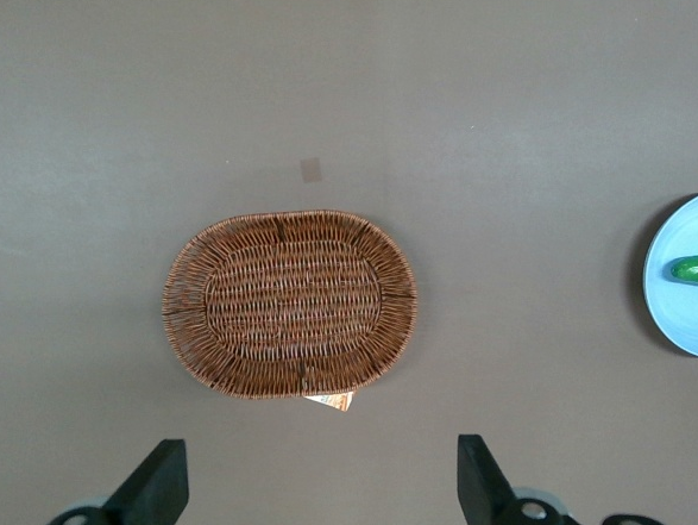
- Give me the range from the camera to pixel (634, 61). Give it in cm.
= 56.7
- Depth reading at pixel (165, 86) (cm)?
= 55.9
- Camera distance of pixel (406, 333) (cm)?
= 55.8
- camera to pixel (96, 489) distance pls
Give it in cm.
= 62.4
